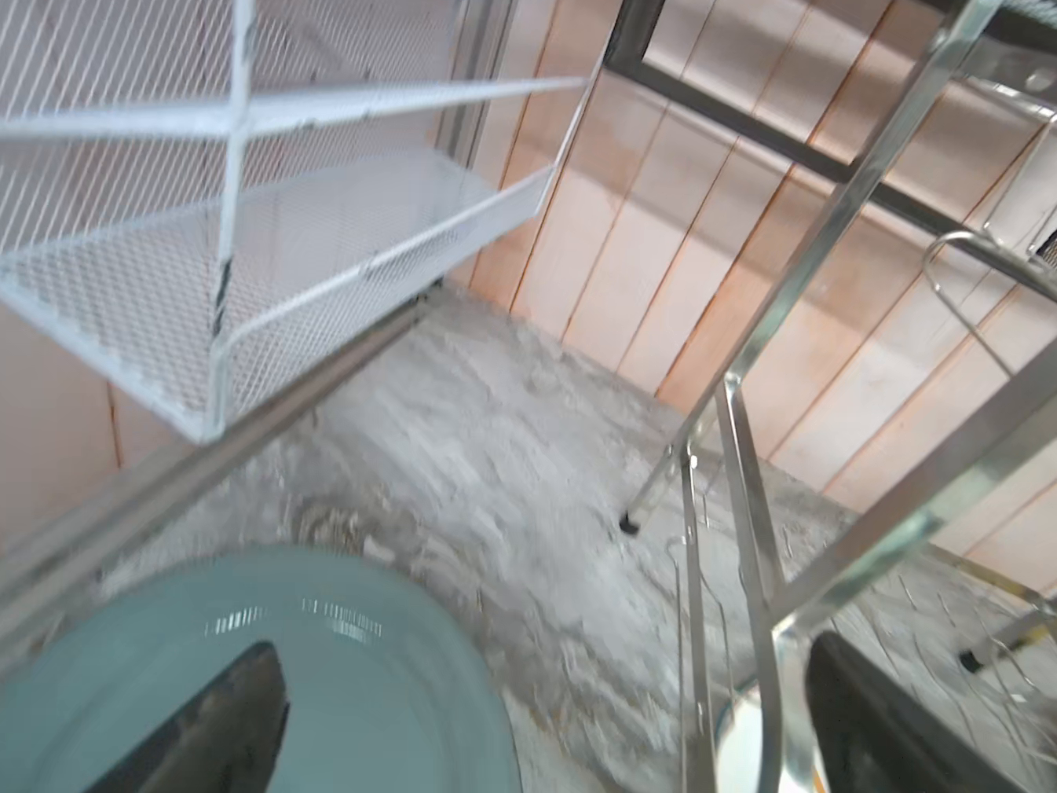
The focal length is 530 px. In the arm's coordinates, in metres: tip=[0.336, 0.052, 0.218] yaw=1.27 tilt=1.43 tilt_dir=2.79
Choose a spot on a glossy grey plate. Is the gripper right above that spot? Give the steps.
Glossy grey plate: pixel (377, 694)
Going straight down, the gripper lands: below the picture
Error right in the picture ~ -0.016 m
Error up in the picture ~ 0.073 m
Picture right, in the arm's axes = (cos(yaw), sin(yaw)) = (cos(1.27), sin(1.27)) = (0.296, 0.955)
Picture up, in the arm's axes = (-sin(yaw), cos(yaw)) = (-0.955, 0.296)
Move = error right * picture right + error up * picture up = -0.016 * (0.296, 0.955) + 0.073 * (-0.955, 0.296) = (-0.074, 0.006) m
New position = tip + move = (0.336, 0.052) + (-0.074, 0.006) = (0.262, 0.058) m
Length of the move = sqrt((-0.074)**2 + 0.006**2) = 0.074 m
Lined up (within 0.02 m)? 0.074 >= 0.02, so no
